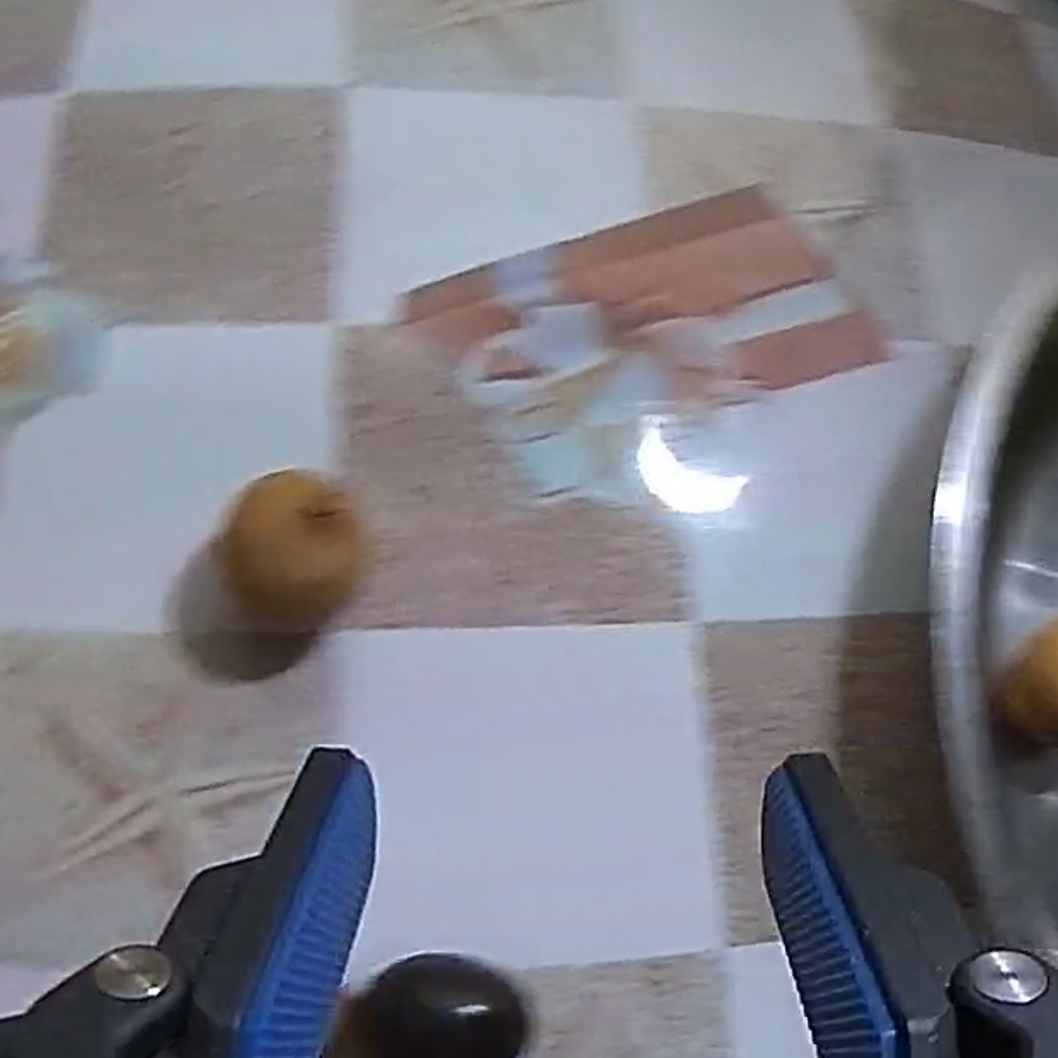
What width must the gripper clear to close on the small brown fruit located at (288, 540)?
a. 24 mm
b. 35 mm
a.
